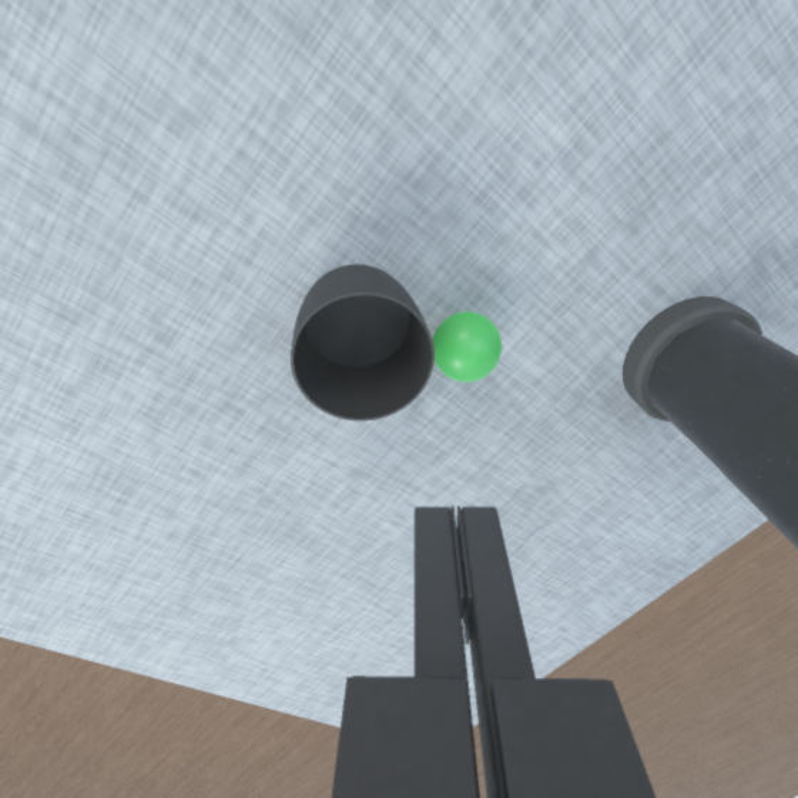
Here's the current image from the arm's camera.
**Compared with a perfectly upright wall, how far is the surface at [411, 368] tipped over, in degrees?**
About 3°

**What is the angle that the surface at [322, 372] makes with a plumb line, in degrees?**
About 5°

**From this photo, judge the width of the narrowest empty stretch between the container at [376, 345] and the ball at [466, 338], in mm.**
About 9 mm

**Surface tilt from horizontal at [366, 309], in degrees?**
About 0°

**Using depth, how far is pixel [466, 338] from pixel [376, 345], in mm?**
About 62 mm

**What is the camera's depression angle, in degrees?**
About 57°

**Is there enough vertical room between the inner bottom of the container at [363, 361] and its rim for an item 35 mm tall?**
Yes

